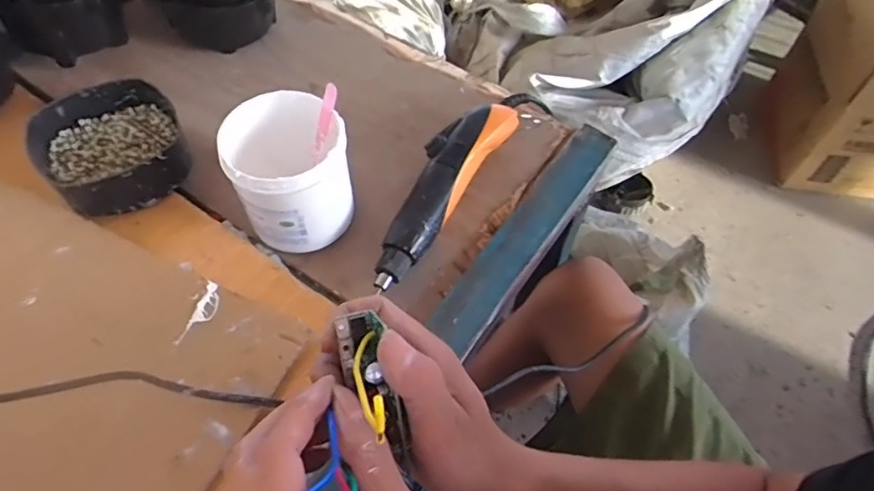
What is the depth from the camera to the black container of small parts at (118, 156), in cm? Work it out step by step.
Edges: (38, 172), (179, 123)
True size across the view: about 13.5 cm
Apparent size = sqrt((179 - 38)^2 + (172 - 123)^2) = 149 px
Focal length: about 560 px
Distance from the camera = focal length * true size / apparent size = 560 * 13.5 / 149 = 50.7 cm
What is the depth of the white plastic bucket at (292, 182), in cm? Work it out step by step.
Edges: (284, 90), (285, 253)
True size across the view: about 13.7 cm
Apparent size = sqrt((285 - 284)^2 + (253 - 90)^2) = 163 px
Distance from the camera = focal length * true size / apparent size = 560 * 13.7 / 163 = 47.1 cm
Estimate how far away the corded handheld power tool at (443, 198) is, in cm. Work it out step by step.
Edges: (507, 106), (374, 286)
True size across the view: about 20.3 cm
Apparent size = sqrt((507 - 374)^2 + (286 - 106)^2) = 224 px
Distance from the camera = focal length * true size / apparent size = 560 * 20.3 / 224 = 50.8 cm
